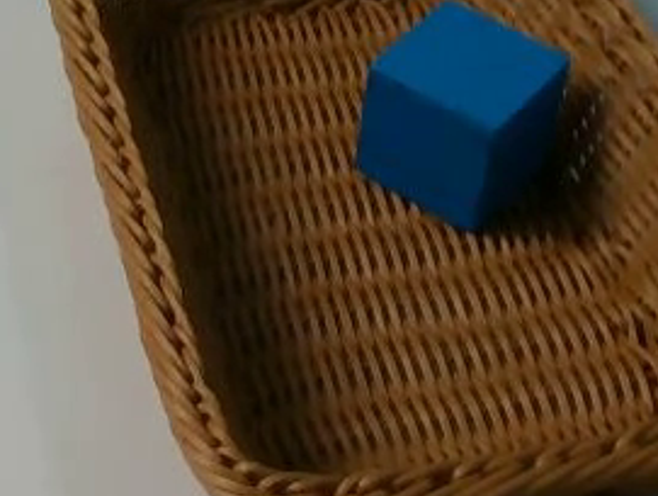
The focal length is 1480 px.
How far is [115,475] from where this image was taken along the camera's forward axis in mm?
463

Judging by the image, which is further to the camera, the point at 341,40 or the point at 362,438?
the point at 341,40

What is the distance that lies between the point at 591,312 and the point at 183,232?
14.2 centimetres

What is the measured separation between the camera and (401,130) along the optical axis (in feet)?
1.690

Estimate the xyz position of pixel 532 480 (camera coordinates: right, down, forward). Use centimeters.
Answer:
(5.4, 6.2, 40.1)

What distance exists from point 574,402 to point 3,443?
18.3 cm

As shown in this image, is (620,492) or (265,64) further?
(265,64)

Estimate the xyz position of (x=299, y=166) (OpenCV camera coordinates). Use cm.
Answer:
(-1.1, -3.0, 54.9)

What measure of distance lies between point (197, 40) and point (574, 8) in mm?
147

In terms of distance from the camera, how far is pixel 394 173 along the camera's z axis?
0.533 m

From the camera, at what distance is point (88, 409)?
1.570 ft

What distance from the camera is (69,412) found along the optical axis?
47.7 cm

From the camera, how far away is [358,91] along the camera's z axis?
0.580 metres

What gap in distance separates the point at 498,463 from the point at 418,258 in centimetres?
13.1

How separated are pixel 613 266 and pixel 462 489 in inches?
6.00

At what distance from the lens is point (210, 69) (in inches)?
22.90

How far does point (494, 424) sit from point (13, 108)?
226mm

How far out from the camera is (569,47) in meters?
0.553

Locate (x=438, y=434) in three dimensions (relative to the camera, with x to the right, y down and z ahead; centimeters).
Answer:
(3.4, 5.9, 47.4)

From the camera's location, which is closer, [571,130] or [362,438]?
[362,438]

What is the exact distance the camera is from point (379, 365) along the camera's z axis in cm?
49.0
